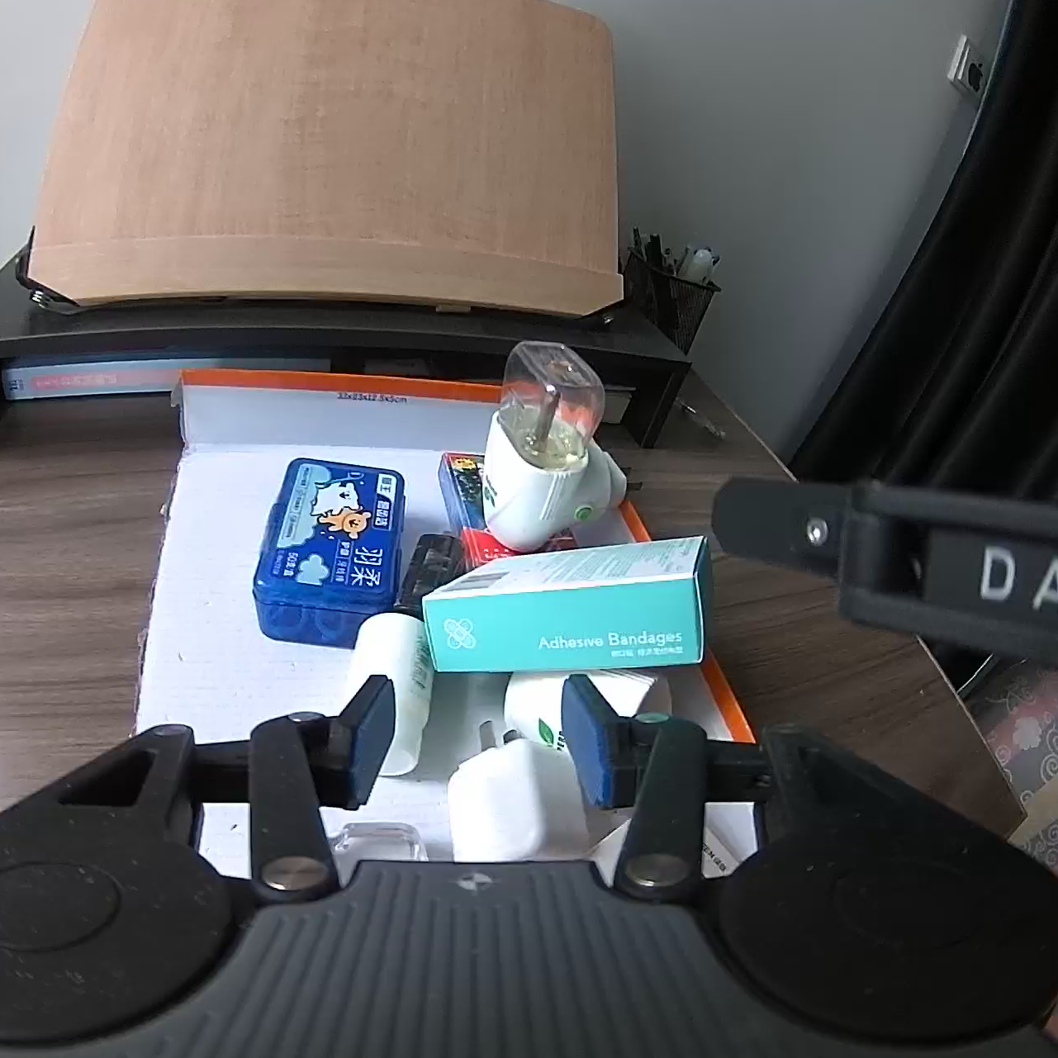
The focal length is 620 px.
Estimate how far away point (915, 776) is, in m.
0.273
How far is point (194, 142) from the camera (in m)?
0.287
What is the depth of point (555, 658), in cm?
21.2
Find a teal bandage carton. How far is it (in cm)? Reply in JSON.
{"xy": [626, 604], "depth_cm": 19.7}
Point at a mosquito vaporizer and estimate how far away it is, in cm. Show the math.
Pixel: (547, 474)
Opposite edges: (554, 343), (554, 533)
Apparent size = 533 − 343 = 190 px
Physical size ≈ 8.6 cm
Distance from the camera = focal length × physical size ÷ apparent size = 620 × 8.6 ÷ 190 = 28.1 cm
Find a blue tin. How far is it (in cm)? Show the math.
Pixel: (327, 567)
Opposite edges: (263, 544), (398, 563)
Apparent size = √((398 − 263)² + (563 − 544)²) = 136 px
Physical size ≈ 5.8 cm
Distance from the camera = focal length × physical size ÷ apparent size = 620 × 5.8 ÷ 136 = 26.4 cm
